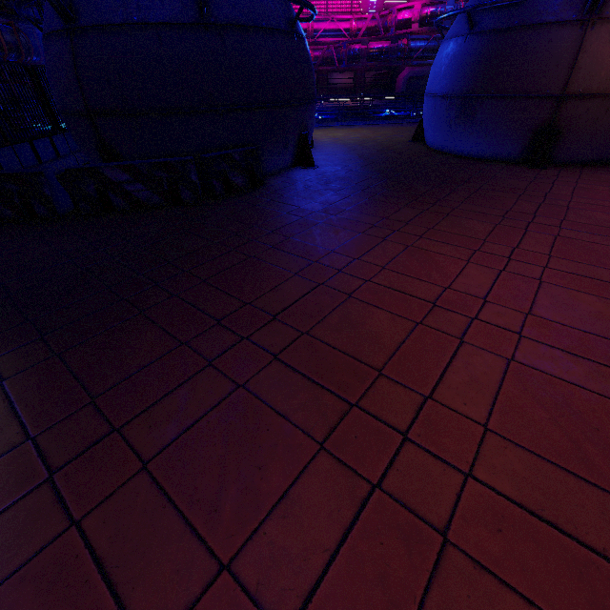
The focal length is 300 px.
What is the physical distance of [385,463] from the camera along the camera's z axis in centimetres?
210

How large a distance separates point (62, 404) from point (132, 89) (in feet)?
23.4

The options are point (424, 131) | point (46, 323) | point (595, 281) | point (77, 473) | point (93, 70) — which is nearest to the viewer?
point (77, 473)

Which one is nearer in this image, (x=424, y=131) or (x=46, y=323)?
(x=46, y=323)

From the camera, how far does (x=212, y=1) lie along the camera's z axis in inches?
255

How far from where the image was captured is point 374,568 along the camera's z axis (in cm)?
165

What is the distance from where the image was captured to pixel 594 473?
2020 mm

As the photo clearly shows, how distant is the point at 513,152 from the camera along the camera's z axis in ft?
30.5

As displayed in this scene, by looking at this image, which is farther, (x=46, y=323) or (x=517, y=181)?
(x=517, y=181)

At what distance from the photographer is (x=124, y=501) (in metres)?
1.95

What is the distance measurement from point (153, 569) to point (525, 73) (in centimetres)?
1208

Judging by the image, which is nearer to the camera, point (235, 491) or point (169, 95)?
point (235, 491)

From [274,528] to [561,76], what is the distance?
11.6m

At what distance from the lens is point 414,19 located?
30094 mm

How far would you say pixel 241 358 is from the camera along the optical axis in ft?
9.67

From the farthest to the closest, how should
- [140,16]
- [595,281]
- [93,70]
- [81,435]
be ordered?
[93,70], [140,16], [595,281], [81,435]

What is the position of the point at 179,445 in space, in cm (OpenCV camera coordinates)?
(-92, 104, 225)

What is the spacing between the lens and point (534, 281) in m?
3.93

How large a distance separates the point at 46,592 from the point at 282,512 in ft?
4.19

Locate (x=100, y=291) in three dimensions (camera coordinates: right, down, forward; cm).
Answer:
(-269, -18, 401)

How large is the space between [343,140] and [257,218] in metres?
10.1

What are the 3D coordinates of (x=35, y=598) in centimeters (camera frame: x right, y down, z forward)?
(-141, 153, 159)

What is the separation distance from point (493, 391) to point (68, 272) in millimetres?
5517
